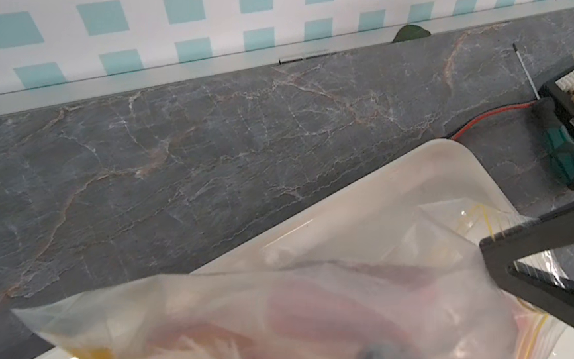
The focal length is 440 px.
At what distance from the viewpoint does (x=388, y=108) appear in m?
0.393

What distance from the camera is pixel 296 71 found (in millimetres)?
410

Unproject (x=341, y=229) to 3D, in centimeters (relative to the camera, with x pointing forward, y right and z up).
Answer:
(33.9, 4.3, -3.4)

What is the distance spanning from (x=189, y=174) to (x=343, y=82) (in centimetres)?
15.2

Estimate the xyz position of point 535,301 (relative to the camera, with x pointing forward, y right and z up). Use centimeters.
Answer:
(20.6, 12.3, -5.7)

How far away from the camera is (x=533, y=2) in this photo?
497mm

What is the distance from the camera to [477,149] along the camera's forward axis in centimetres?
37.2

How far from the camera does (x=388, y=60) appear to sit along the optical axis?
1.370ft

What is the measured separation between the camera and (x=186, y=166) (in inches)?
14.42

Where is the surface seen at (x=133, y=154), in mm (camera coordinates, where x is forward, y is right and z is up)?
(371, -110, 20)

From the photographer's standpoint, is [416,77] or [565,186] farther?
[416,77]

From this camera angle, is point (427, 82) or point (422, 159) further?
point (427, 82)

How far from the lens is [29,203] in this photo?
35.4 cm

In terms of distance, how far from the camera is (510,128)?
0.384 meters

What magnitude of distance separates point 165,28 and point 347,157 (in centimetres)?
19.1

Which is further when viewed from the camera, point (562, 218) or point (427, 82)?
point (427, 82)

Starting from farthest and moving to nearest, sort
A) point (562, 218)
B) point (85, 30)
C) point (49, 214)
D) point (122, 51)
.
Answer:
point (122, 51) → point (85, 30) → point (49, 214) → point (562, 218)

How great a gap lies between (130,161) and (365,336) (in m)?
0.305

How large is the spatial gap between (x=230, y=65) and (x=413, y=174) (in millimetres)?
202

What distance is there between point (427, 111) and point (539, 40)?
17.6cm

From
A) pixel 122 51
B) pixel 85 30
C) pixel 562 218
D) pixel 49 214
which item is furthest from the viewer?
pixel 122 51

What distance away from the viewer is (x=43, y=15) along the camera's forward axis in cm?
36.9

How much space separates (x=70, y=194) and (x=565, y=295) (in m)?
0.324
